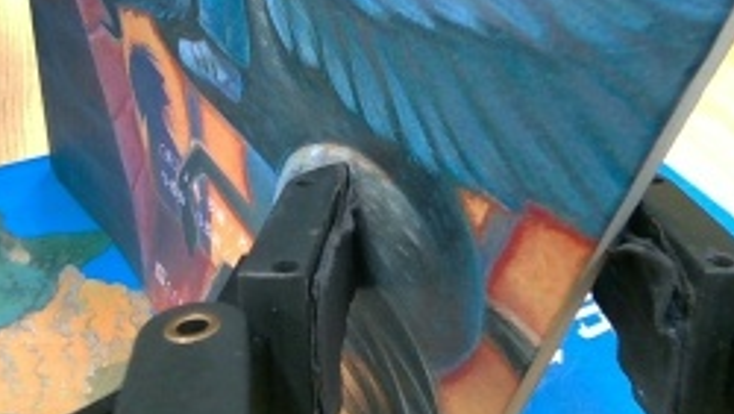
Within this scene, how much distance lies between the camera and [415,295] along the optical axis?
0.092 m

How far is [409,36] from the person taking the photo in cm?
8.1

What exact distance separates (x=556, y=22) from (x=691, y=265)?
32 millimetres

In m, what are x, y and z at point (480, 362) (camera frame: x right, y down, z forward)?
(0.015, 0.021, 0.086)

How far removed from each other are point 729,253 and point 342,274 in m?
0.048

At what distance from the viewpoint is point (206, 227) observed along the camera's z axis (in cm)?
14.8

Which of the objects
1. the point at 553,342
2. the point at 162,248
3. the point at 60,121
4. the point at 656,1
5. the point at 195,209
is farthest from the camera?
the point at 60,121

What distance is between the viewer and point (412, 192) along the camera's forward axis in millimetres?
88

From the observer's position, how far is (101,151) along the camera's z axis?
186 mm

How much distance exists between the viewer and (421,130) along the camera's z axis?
0.275 feet

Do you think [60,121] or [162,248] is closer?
[162,248]

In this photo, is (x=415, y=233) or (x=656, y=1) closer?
(x=656, y=1)

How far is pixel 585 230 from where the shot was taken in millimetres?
71

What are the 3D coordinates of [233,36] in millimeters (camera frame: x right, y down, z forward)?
(-23, -30, 112)

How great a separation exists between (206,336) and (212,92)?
0.070 metres

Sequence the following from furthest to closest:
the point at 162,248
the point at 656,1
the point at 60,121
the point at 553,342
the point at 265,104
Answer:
1. the point at 60,121
2. the point at 162,248
3. the point at 265,104
4. the point at 553,342
5. the point at 656,1

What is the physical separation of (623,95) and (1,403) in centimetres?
15.9

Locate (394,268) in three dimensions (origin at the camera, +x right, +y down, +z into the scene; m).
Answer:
(0.004, 0.009, 0.093)

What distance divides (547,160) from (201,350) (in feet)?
0.139

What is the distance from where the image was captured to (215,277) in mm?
146

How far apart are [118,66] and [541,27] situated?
0.425 ft

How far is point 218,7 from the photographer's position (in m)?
0.113

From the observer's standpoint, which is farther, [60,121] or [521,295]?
[60,121]
